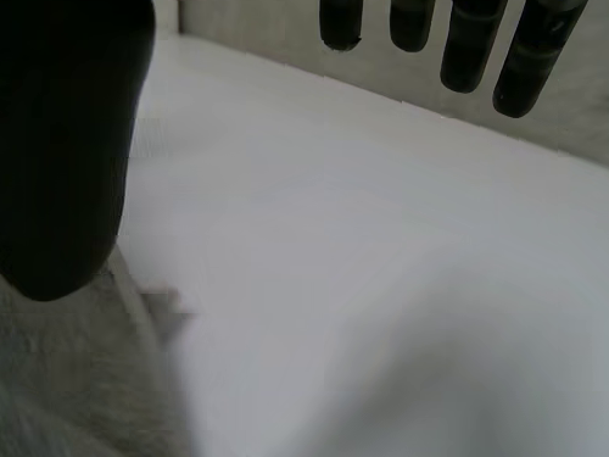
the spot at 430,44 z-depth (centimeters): 64
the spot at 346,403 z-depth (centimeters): 28
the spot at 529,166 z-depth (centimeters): 54
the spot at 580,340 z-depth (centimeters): 34
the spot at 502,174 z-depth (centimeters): 51
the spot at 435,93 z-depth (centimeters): 66
